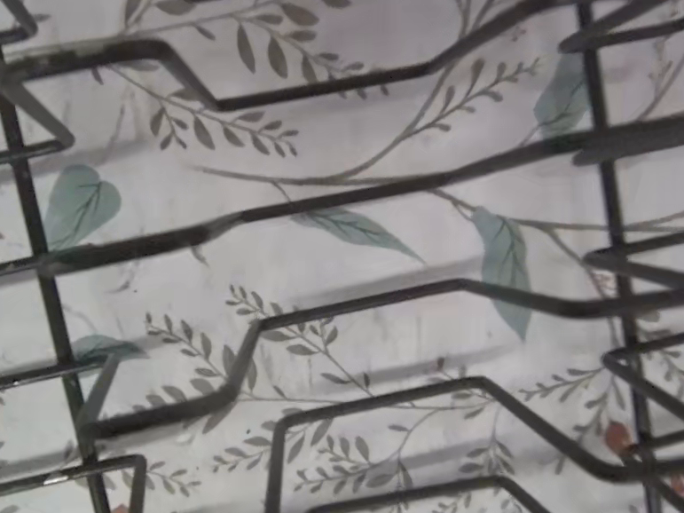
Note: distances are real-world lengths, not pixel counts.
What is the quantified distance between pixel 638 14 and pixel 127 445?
0.194 metres

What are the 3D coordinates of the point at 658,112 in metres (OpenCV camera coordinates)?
(0.095, -0.040, 0.188)

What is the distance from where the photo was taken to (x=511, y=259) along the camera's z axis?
185 mm

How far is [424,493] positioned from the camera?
0.607ft

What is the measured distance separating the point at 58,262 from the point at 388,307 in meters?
0.098

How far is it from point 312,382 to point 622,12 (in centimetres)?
13.8

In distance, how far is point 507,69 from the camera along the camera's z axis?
0.182 metres

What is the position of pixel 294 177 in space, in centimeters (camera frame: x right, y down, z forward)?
(-1.4, -2.1, 17.6)

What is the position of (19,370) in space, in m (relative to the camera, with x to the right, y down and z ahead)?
(-0.095, 0.032, 0.169)

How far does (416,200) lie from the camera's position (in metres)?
0.181

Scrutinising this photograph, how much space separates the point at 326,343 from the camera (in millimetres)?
179

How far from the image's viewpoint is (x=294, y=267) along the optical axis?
177 millimetres

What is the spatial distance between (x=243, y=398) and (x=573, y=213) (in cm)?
11.3

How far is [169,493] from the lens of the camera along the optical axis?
0.176 metres

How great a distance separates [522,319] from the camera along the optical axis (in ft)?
0.611

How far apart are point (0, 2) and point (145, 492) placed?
0.138 metres

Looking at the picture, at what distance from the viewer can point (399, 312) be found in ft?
0.596

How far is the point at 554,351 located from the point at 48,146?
0.161 m
